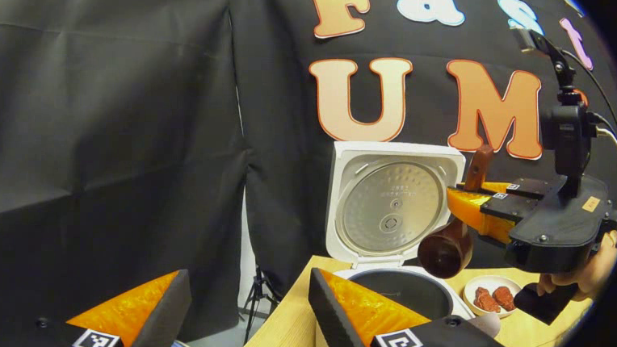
Tell me which of the surface at (x=149, y=336) and the tripod at (x=260, y=288) sits nearer to the lens. Answer in a sentence. Pretty sure it's the surface at (x=149, y=336).
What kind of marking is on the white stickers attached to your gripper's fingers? Black-and-white square marker patterns
Estimate how far the tripod at (x=260, y=288) lies from the surface at (x=133, y=267) in the physical scene. In mm, please. Tell me briefly. About 756 mm.
between the surface at (x=101, y=213) and the surface at (x=265, y=287) which is further from camera
Answer in a sentence. It's the surface at (x=265, y=287).
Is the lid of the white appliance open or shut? The lid is open, standing upright.
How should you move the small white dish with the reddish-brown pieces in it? Keep it level and grip it gently by the rim so the pieces don't fall out.
